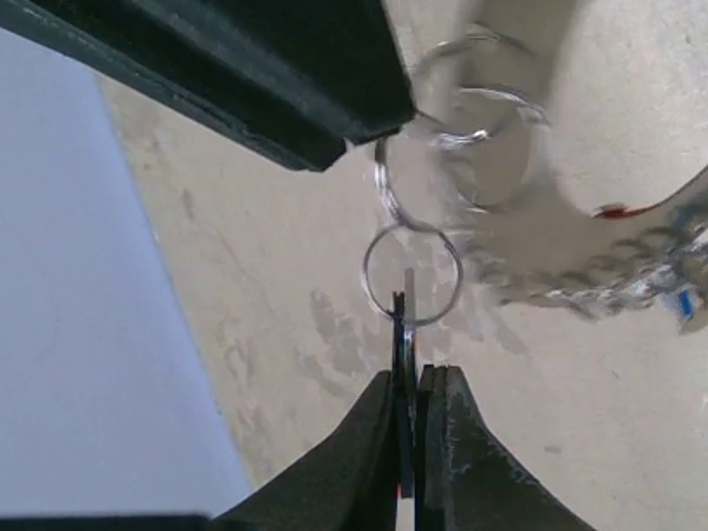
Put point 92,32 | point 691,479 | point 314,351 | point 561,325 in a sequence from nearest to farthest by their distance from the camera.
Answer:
point 92,32
point 691,479
point 561,325
point 314,351

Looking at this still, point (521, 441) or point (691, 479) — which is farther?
point (521, 441)

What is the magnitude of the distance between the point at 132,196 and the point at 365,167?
0.30 metres

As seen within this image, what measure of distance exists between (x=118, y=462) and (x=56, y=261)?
0.17 meters

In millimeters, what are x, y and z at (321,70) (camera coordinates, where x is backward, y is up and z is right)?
(-105, 27, -4)

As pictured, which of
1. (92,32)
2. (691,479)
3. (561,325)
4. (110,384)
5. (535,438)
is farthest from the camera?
(110,384)

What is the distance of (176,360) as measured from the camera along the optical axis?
673mm

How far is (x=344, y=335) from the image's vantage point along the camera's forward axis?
0.49m

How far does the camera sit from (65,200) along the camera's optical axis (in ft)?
2.16

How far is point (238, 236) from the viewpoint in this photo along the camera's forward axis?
1.818ft

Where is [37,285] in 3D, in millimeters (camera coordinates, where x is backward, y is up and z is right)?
(-629, -16, -247)

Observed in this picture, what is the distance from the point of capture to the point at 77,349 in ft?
2.08

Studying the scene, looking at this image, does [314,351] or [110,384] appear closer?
[314,351]

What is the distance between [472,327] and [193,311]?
300 mm

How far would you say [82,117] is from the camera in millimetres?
682

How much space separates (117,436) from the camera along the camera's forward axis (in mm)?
634

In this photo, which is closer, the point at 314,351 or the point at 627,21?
the point at 627,21

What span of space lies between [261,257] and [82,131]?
247mm

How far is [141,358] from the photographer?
66.1 centimetres

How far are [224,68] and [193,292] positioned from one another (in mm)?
522

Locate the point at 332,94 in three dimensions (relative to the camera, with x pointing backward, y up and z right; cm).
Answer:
(-10.6, 2.4, -0.3)

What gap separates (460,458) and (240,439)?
0.55 meters

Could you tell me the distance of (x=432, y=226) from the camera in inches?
16.00
